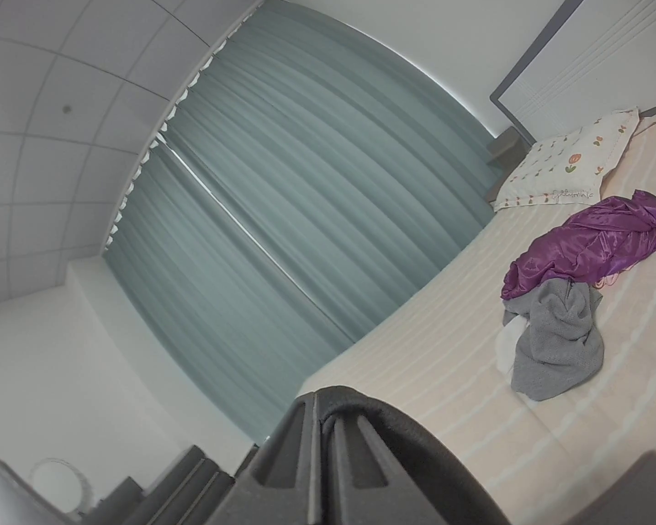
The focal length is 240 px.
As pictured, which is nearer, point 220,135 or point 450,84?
point 450,84

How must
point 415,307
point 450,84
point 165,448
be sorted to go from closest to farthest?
point 415,307 → point 450,84 → point 165,448

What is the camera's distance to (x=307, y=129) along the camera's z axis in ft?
4.994

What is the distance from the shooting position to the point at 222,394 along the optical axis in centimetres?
201.0

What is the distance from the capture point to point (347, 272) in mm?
1602

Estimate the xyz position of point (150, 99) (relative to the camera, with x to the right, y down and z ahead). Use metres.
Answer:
(-1.496, -1.429, 1.483)

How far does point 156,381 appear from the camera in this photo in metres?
1.783

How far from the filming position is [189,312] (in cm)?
194.6

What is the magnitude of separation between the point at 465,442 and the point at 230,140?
2.087 metres

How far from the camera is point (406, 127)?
140.1 cm

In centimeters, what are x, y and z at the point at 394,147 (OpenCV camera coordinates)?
(43.6, -74.2, 143.1)

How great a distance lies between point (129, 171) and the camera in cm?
183.3

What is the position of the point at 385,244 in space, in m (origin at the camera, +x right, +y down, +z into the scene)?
(0.374, -0.120, 1.525)

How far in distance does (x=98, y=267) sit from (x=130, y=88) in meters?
1.968

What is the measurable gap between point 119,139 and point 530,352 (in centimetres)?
275.8

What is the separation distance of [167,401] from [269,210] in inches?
78.37

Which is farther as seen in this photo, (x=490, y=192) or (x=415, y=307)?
(x=490, y=192)

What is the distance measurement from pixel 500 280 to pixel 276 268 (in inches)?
55.16

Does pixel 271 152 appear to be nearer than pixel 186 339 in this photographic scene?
Yes

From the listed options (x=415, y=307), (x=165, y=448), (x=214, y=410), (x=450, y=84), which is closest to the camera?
(x=415, y=307)

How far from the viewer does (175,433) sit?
161.8cm

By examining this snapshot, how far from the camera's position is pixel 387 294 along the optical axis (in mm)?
1567

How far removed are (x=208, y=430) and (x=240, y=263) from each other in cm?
167.9
